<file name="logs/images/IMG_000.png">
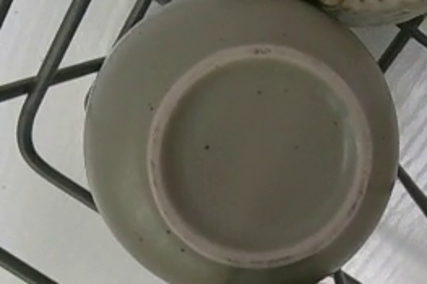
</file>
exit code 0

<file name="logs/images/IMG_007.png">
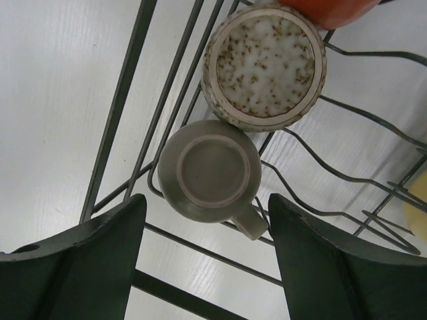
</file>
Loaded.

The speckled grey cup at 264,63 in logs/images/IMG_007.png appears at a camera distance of 141 mm.
